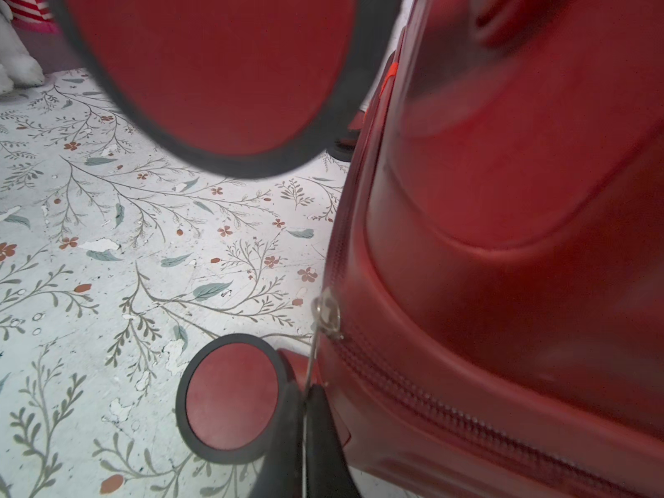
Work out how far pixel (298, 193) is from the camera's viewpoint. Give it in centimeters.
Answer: 32.8
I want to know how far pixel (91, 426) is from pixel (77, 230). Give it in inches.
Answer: 6.7
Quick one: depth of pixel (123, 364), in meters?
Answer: 0.174
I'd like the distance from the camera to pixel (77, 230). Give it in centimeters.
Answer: 23.3
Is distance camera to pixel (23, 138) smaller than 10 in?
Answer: no
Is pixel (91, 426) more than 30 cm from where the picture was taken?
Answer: no
